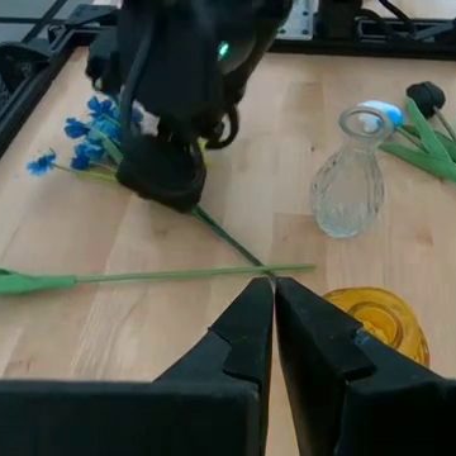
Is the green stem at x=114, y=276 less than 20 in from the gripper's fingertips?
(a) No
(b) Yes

b

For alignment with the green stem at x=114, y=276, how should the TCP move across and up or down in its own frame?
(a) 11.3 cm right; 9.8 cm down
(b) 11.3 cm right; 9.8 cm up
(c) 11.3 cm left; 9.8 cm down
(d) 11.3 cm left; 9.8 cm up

c

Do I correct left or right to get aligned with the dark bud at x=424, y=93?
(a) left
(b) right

b

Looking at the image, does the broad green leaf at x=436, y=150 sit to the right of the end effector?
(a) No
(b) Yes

b

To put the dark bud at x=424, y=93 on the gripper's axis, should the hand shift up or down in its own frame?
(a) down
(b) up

b

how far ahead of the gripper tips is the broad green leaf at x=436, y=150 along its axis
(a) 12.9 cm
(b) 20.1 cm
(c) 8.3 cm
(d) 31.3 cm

d

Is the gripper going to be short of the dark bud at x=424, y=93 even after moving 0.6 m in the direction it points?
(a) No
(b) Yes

a

